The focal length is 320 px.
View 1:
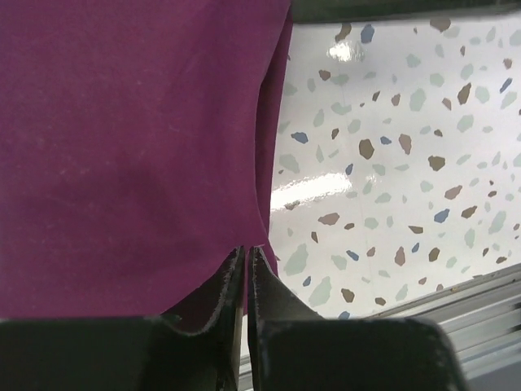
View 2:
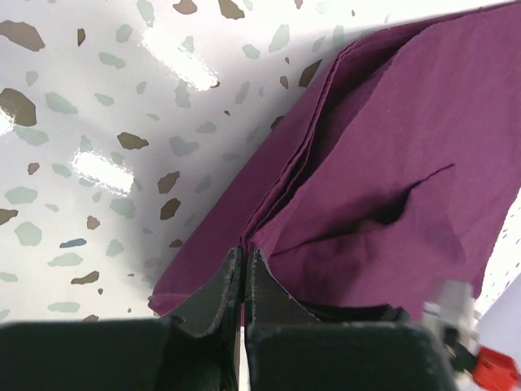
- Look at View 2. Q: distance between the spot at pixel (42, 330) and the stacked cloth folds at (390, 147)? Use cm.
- About 34.8 centimetres.
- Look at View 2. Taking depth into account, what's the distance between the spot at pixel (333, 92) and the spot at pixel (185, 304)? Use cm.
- My estimate is 23.2 centimetres.
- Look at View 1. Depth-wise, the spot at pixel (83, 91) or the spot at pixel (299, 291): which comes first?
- Going with the spot at pixel (83, 91).
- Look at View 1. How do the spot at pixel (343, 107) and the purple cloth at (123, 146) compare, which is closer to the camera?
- Closer: the purple cloth at (123, 146)
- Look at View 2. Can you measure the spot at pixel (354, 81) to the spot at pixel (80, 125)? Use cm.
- Looks like 21.5 centimetres.
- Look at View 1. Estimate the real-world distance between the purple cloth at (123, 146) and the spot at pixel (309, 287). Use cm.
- roughly 21.5 centimetres
